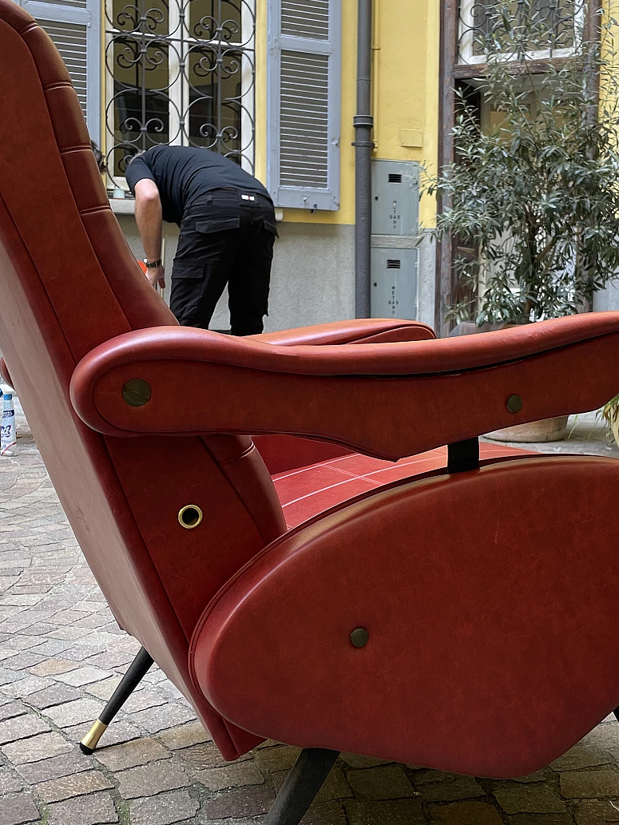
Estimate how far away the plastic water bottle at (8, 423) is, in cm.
457.4
